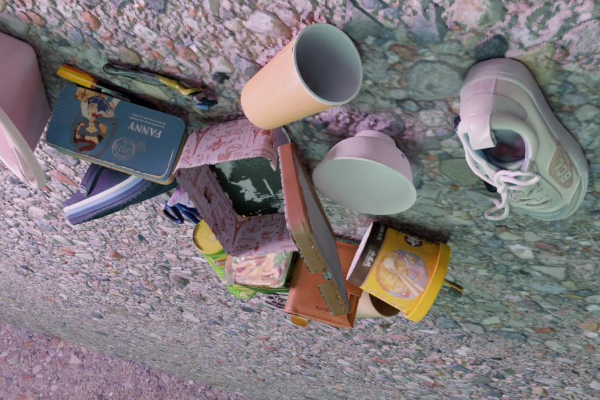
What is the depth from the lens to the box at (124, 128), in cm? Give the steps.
Edges: (51, 114), (179, 153)
Real span across the view ≈ 17.2 cm
Span in the image = √((179 - 51)² + (153 - 114)²) = 134 px
Focal length ≈ 610 px
Depth = focal length × real span / span in the image = 610 × 17.2 / 134 = 78.3 cm
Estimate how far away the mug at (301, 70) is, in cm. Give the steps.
Edges: (257, 126), (350, 38)
Real span across the view ≈ 12.8 cm
Span in the image = √((350 - 257)² + (126 - 38)²) = 128 px
Depth = focal length × real span / span in the image = 610 × 12.8 / 128 = 61.0 cm
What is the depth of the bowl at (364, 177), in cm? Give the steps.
Edges: (312, 176), (412, 176)
Real span across the view ≈ 11.5 cm
Span in the image = 412 - 312 = 100 px
Depth = focal length × real span / span in the image = 610 × 11.5 / 100 = 70.2 cm
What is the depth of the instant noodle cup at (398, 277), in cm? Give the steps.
Edges: (356, 250), (440, 289)
Real span across the view ≈ 13.1 cm
Span in the image = √((440 - 356)² + (289 - 250)²) = 93 px
Depth = focal length × real span / span in the image = 610 × 13.1 / 93 = 85.9 cm
